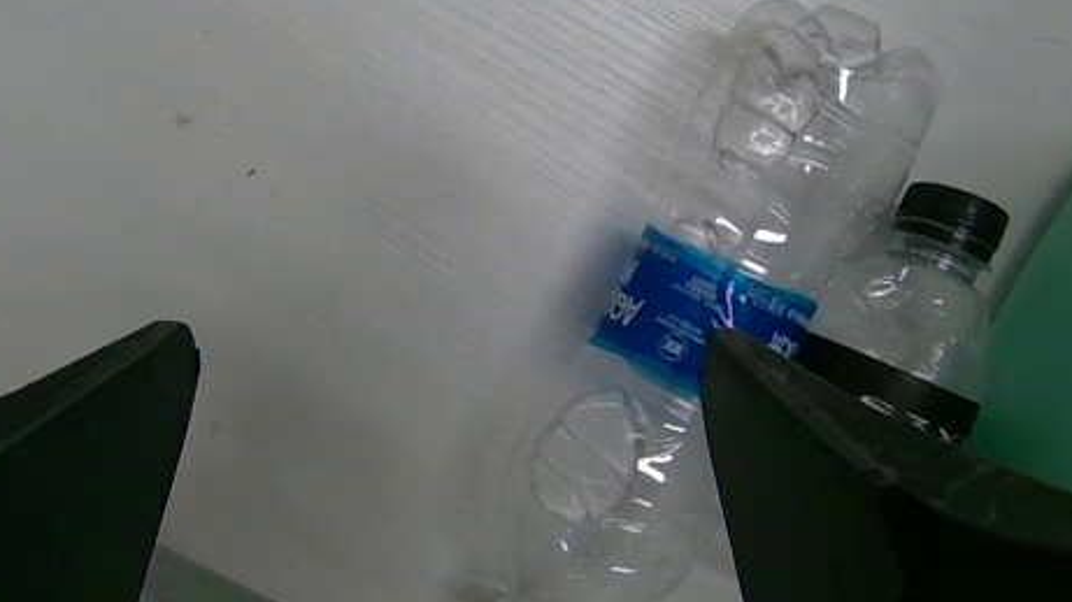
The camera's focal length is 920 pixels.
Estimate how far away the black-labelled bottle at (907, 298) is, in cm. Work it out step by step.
Real span ≈ 4.8 cm
Edges: (834, 272), (987, 328)
Span in the image = √((987 − 834)² + (328 − 272)²) = 163 px
Depth = focal length × real span ÷ span in the image = 920 × 4.8 ÷ 163 = 27.1 cm
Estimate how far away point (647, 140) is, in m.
0.314
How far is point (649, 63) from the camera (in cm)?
31.2
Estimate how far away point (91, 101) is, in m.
0.302
